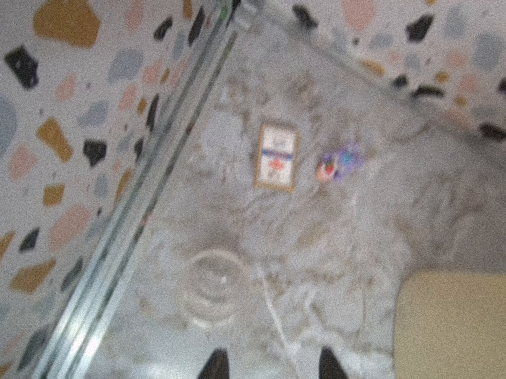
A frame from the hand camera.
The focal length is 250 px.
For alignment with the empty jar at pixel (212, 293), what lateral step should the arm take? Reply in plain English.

Around 0.092 metres to the left.

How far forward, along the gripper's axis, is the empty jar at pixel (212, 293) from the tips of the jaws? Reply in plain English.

The empty jar at pixel (212, 293): 0.217 metres.

